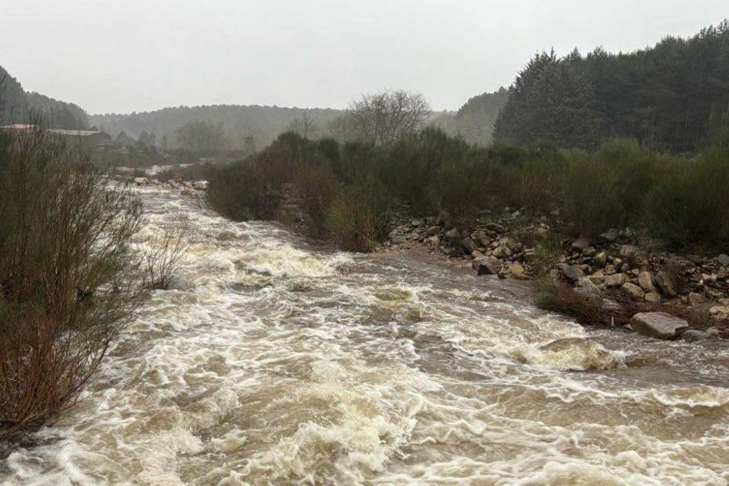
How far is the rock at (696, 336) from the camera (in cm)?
607.0
